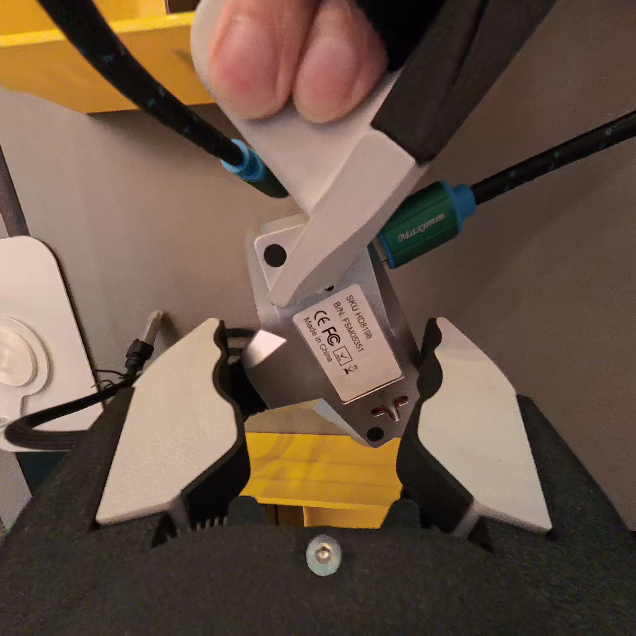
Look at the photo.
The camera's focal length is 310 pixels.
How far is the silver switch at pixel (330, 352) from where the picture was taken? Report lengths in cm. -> Around 11 cm.
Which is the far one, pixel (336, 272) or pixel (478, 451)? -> The more distant is pixel (336, 272).
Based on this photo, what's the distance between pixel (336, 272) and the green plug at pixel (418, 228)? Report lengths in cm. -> Somewhere around 3 cm.
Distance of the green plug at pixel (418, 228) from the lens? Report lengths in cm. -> Around 10 cm.
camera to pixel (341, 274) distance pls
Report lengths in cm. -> Approximately 9 cm.
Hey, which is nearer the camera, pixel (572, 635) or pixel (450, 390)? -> Pixel (572, 635) sits closer.
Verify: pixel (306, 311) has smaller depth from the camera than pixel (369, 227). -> no
